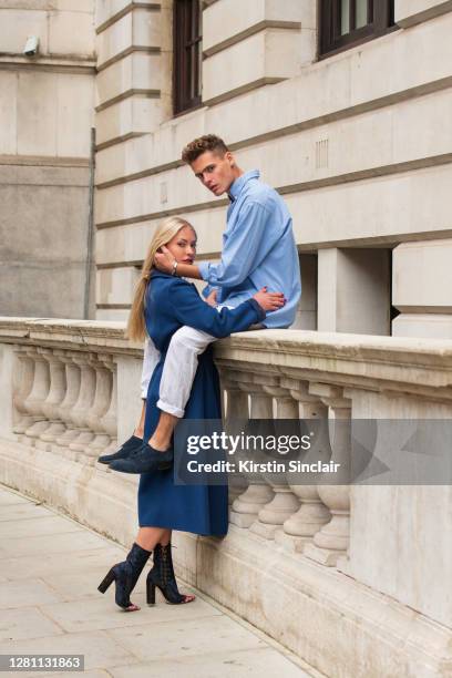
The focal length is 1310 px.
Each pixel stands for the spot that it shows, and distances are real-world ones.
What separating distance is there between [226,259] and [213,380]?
1.69 ft

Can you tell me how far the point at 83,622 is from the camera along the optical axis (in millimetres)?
5289

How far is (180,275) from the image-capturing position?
5.53 metres

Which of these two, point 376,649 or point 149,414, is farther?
point 149,414

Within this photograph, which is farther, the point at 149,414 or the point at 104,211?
the point at 104,211

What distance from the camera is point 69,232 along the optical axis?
68.0ft

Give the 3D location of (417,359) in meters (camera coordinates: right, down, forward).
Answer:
(0.57, 0.06, 3.90)

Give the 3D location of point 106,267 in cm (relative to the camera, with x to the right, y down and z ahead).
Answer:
(-185, -111, 2042)

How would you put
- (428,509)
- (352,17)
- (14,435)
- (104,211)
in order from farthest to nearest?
(104,211)
(352,17)
(14,435)
(428,509)

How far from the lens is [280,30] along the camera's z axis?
1419 cm

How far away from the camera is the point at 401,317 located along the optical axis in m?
11.6

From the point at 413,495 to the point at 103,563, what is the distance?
267cm

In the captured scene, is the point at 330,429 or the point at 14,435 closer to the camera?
the point at 330,429

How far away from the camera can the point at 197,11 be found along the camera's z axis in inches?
717

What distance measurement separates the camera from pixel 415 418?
407 cm

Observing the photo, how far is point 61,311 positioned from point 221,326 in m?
15.6

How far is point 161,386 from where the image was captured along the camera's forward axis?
5453mm

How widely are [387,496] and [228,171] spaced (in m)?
1.98

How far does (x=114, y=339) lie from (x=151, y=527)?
162 cm

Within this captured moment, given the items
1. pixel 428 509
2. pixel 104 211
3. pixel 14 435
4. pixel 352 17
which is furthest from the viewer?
pixel 104 211

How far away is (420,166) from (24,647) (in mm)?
7318

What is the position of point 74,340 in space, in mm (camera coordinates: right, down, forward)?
(-874, 10, 7582)

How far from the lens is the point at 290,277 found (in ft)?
18.8
